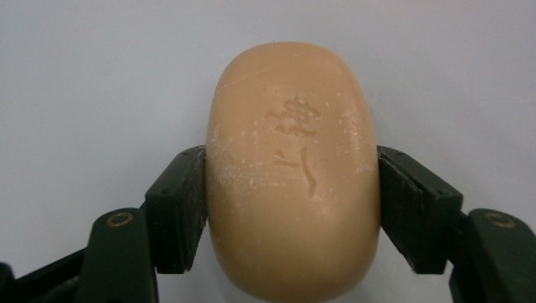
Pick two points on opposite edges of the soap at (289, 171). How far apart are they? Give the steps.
Physical size: about 5.2 cm
Edges: (206, 171), (377, 171)
Size in the image = 377 - 206 = 171 px
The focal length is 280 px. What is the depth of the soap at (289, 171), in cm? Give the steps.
Distance from the camera = focal length * physical size / size in the image = 280 * 5.2 / 171 = 8.5 cm
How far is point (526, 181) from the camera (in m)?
0.128
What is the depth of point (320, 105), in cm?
8.4
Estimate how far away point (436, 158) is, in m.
0.131
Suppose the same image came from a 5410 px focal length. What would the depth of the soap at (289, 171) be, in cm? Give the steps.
Distance from the camera = focal length * physical size / size in the image = 5410 * 5.2 / 171 = 164.5 cm
